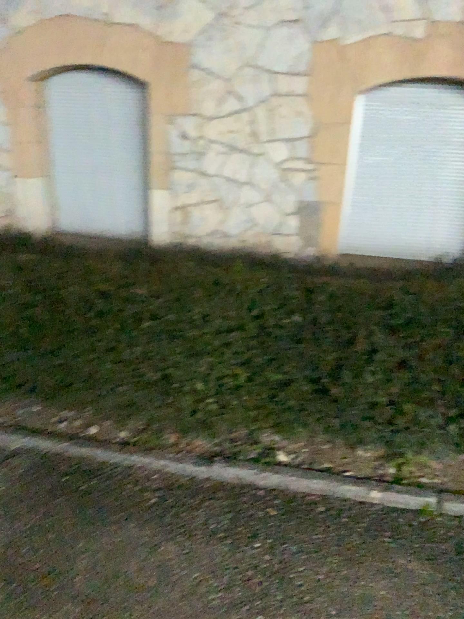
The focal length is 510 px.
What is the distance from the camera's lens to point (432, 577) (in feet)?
5.48

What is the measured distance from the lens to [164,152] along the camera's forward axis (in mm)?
4863

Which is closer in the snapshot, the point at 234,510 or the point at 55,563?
the point at 55,563

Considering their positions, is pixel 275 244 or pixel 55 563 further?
pixel 275 244

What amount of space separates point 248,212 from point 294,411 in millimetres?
3152

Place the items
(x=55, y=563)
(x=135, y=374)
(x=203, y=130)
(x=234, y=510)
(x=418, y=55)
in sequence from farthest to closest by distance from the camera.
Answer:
1. (x=203, y=130)
2. (x=418, y=55)
3. (x=135, y=374)
4. (x=234, y=510)
5. (x=55, y=563)

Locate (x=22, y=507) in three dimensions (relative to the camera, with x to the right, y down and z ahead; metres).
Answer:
(-0.80, 0.79, 1.96)

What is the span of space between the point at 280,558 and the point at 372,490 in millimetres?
486

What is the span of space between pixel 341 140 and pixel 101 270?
10.4 feet

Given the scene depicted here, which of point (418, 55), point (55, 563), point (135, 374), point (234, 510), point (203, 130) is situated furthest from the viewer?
point (203, 130)

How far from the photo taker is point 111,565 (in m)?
1.71

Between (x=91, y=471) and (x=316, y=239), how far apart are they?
336 centimetres

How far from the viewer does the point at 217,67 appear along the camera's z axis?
4.59 metres

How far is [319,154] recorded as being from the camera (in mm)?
4695

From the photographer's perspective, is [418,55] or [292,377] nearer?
[292,377]

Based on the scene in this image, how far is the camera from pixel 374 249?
15.3 ft

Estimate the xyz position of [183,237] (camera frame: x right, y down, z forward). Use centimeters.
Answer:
(-46, -63, 493)

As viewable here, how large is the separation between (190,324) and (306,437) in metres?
0.70

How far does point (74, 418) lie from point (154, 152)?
3174 mm

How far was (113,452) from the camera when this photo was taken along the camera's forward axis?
225 cm

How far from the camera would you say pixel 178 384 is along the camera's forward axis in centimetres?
215

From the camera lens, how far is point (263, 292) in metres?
2.02

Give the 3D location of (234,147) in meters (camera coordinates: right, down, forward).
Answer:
(0.03, -1.46, 4.80)
